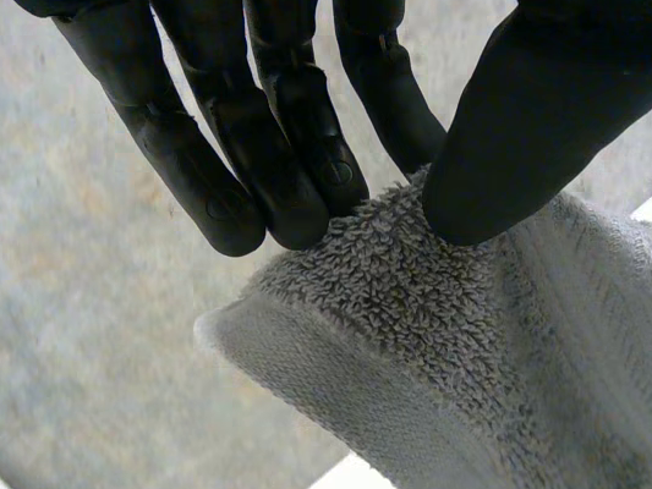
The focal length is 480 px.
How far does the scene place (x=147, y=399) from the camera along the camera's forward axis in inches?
22.32

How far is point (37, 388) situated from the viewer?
54.4cm

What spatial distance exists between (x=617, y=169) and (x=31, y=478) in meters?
0.846

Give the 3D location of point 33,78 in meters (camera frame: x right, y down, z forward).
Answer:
(-0.304, -0.172, 0.516)

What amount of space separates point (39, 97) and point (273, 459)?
492mm

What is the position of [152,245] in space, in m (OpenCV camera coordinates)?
(-0.195, 0.001, 0.552)

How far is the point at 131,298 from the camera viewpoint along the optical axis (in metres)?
0.553

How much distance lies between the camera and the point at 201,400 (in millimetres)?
578

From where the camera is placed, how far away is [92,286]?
21.47 inches

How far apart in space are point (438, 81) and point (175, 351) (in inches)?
18.23

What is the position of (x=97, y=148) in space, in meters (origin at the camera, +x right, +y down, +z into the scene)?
(-0.247, -0.104, 0.533)

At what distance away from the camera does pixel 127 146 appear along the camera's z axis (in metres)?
0.538

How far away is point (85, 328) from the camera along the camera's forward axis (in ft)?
1.797

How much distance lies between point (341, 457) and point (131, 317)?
1.041 feet

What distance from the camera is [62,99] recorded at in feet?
1.714

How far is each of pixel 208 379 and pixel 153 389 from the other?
63mm

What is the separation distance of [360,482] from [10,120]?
0.554 metres

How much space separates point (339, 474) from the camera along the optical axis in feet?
1.955
